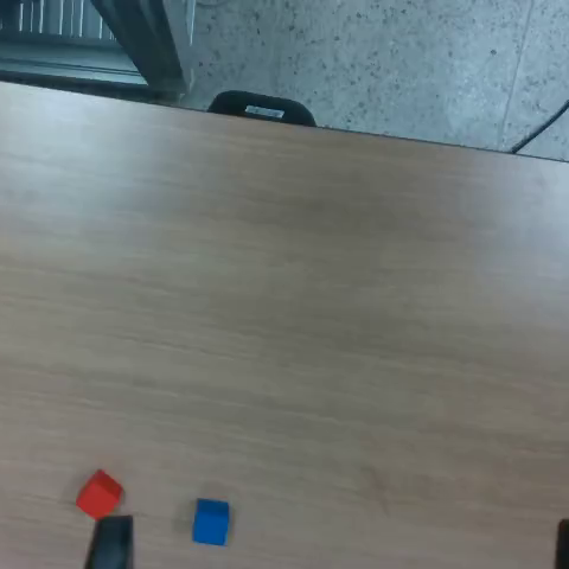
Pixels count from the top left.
**Shove the blue cube located at column 211, row 515 toward the tiny red cube located at column 98, row 498: does it go right or left in this picture?**
Left

**Measuring each object's horizontal distance from the right edge of the image, which is closer, the tiny red cube located at column 98, row 498 or the blue cube located at column 211, row 515?**
The blue cube

